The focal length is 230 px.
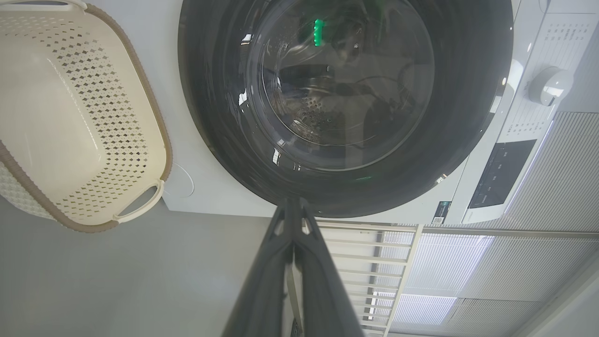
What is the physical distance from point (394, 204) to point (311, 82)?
26.4cm

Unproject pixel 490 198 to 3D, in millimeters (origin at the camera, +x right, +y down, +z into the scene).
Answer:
(385, 68, 454)

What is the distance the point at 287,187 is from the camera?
432mm

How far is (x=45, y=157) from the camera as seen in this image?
34.2 centimetres

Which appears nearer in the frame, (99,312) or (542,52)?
(542,52)

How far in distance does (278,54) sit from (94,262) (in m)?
0.504

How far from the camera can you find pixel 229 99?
0.363m

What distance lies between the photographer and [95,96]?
377 mm

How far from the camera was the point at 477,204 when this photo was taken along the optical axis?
46.1 centimetres

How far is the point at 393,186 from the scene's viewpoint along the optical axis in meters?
0.407

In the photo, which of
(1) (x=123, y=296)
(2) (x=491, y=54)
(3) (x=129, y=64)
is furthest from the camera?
(1) (x=123, y=296)

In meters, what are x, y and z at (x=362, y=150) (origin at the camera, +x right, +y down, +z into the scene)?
(0.114, -0.026, 0.414)

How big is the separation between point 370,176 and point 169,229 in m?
0.540

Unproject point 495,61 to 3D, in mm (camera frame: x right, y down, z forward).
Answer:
(248, -131, 279)

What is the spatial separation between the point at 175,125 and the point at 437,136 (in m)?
0.457

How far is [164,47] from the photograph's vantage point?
35.4cm

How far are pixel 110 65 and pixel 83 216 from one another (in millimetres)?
238

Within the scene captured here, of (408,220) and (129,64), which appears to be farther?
(408,220)

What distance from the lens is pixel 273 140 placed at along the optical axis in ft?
1.412

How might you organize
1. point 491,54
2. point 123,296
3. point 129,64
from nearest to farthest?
point 491,54, point 129,64, point 123,296

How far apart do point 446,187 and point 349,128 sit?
0.728 feet

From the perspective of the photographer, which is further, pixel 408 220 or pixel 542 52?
pixel 408 220

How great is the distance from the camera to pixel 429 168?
37.7cm
